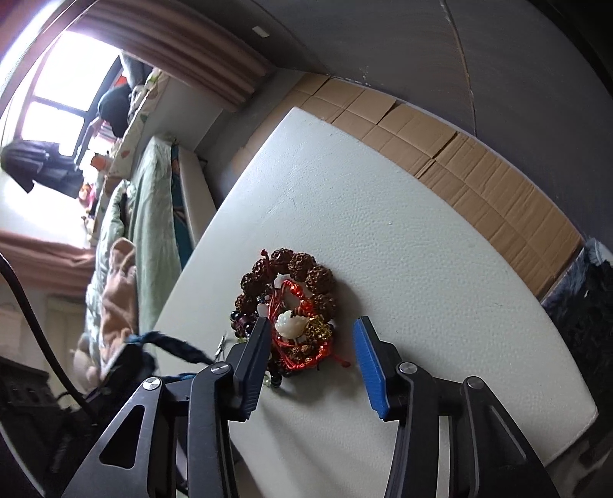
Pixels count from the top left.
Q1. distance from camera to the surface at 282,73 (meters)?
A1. 1.122 m

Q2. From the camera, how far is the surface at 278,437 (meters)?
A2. 0.155 m

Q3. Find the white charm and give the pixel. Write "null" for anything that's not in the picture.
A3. 289,323

